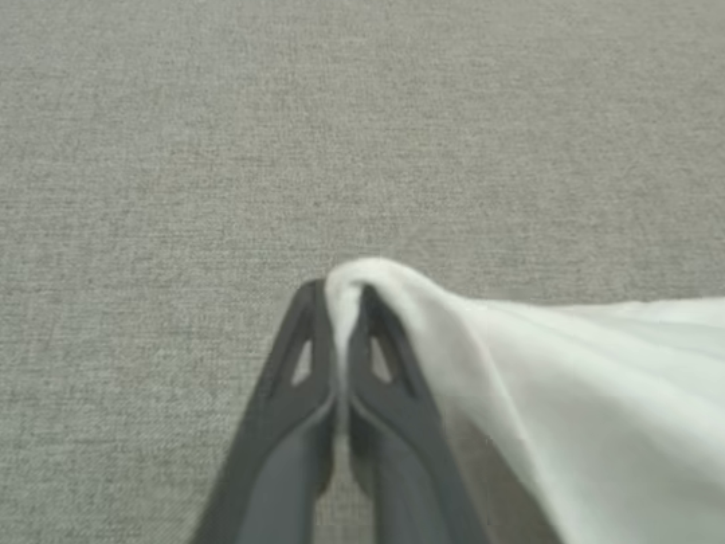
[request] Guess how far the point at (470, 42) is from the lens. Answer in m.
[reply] 0.278
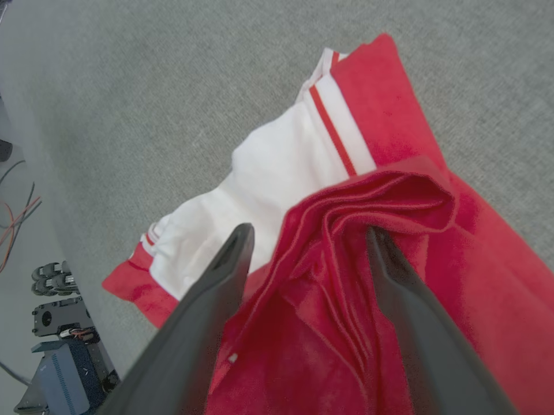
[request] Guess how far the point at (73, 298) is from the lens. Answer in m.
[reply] 0.501
